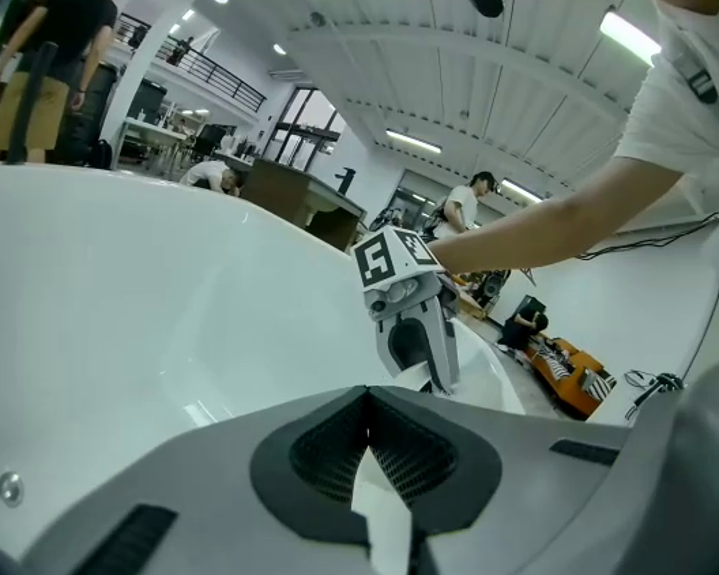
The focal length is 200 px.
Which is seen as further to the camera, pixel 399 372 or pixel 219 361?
pixel 219 361

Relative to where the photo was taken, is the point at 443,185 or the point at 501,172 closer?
the point at 501,172

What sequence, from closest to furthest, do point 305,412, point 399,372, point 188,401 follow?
point 305,412 < point 399,372 < point 188,401

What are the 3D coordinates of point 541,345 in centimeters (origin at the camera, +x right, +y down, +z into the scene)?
(263.2, 84.2, 234.2)

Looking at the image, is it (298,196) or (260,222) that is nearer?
(260,222)

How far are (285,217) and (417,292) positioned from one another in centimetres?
99.0

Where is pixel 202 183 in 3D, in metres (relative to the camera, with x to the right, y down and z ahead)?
(-1.525, -1.010, 1.596)

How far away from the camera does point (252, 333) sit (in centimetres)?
45.6

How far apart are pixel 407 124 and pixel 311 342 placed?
4.840 metres

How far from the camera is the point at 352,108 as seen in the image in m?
3.721

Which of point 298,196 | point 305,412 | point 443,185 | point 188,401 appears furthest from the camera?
point 443,185

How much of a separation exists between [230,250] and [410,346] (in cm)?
48.9

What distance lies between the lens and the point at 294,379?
439 millimetres

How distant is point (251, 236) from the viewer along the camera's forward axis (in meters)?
0.488

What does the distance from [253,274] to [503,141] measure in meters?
4.025

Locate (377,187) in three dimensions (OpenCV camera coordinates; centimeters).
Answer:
(49.3, -273.2, 527.3)

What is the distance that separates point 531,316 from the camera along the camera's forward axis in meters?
2.755

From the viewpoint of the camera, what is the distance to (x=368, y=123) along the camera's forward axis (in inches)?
167.19

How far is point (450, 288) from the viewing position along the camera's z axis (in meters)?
0.234

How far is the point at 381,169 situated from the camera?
5.145 meters

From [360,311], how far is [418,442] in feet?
1.162

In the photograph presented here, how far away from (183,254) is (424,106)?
13.367 ft

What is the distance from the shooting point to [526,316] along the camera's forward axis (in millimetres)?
2859
